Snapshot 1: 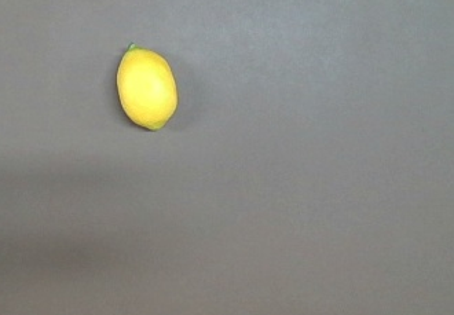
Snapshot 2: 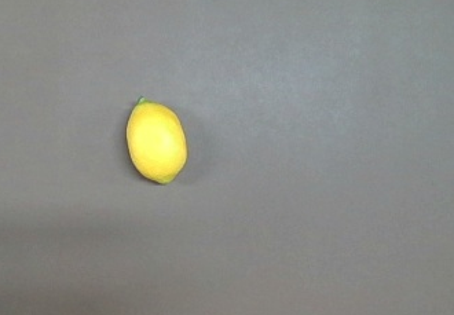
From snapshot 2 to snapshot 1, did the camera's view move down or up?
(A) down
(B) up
(A)

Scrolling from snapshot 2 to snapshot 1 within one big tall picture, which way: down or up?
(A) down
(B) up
(A)

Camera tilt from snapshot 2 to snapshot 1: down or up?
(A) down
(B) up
(A)

